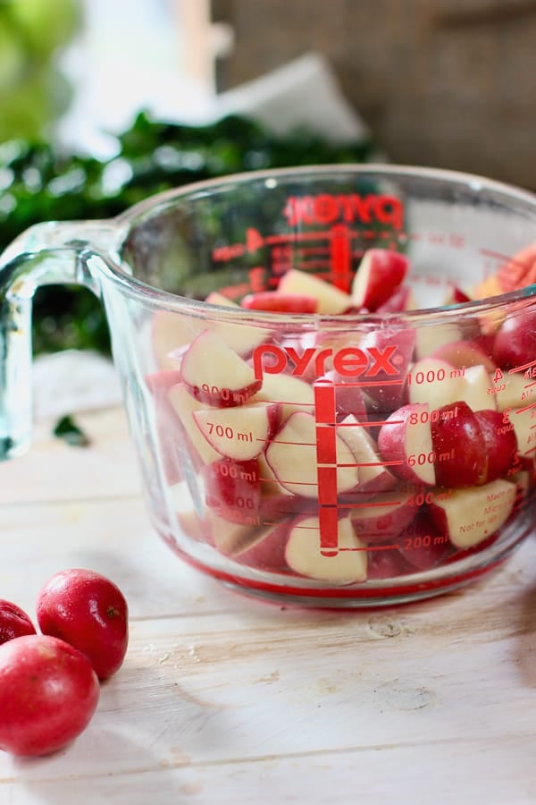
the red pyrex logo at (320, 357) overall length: 4.4 cm.
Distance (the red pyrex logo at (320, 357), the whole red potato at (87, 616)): 11.0 cm.
